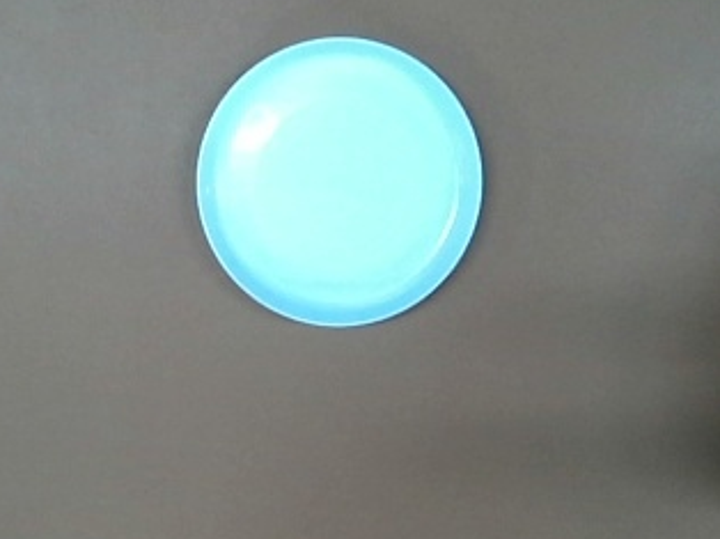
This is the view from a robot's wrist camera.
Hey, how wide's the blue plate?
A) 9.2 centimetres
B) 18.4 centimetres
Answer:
B
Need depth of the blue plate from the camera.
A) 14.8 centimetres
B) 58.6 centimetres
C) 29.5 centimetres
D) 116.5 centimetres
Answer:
B
